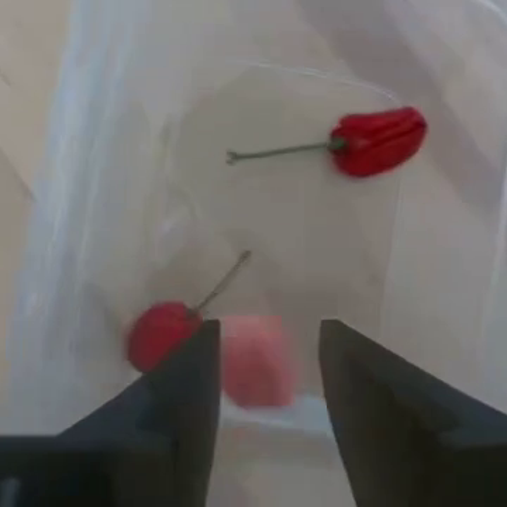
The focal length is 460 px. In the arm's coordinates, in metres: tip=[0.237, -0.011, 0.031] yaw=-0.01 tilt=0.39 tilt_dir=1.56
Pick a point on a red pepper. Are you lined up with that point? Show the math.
Red pepper: pixel (378, 141)
Spot straight below the gripper: (264, 315)
Gap right in the picture ≈ 0.036 m
Gap up in the picture ≈ 0.056 m
Picture right, in the arm's axes = (cos(yaw), sin(yaw)) = (cos(-0.01), sin(-0.01)) = (1.000, -0.010)
Picture up, in the arm's axes = (-sin(yaw), cos(yaw)) = (0.010, 1.000)
Move = gap right · picture right + gap up · picture up = 0.036 · (1.000, -0.010) + 0.056 · (0.010, 1.000) = (0.037, 0.056) m
Target = tip + move = (0.237, -0.011) + (0.037, 0.056) = (0.274, 0.045) m
Length of the move = √(0.037² + 0.056²) = 0.067 m
Lined up (within 0.02 m)? 0.067 ≥ 0.02, so no
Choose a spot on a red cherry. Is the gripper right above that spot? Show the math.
Red cherry: pixel (159, 335)
Spot straight below the gripper: (264, 315)
Gap right in the picture ≈ -0.033 m
Gap up in the picture ≈ -0.005 m
Picture right, in the arm's axes = (cos(yaw), sin(yaw)) = (cos(-0.01), sin(-0.01)) = (1.000, -0.010)
Picture up, in the arm's axes = (-sin(yaw), cos(yaw)) = (0.010, 1.000)
Move = gap right · picture right + gap up · picture up = -0.033 · (1.000, -0.010) + (-0.005) · (0.010, 1.000) = (-0.033, -0.005) m
Target = tip + move = (0.237, -0.011) + (-0.033, -0.005) = (0.204, -0.016) m
Length of the move = √((-0.033)² + (-0.005)²) = 0.033 m
Lined up (within 0.02 m)? 0.033 ≥ 0.02, so no
